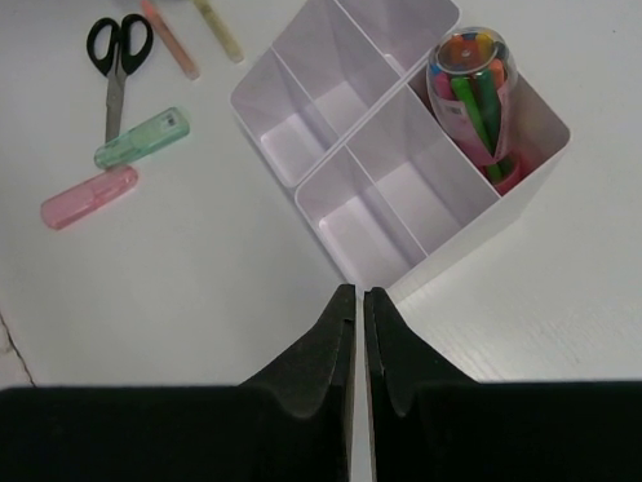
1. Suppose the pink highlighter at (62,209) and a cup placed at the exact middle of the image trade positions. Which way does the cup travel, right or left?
left
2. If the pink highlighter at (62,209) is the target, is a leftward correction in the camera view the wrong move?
no
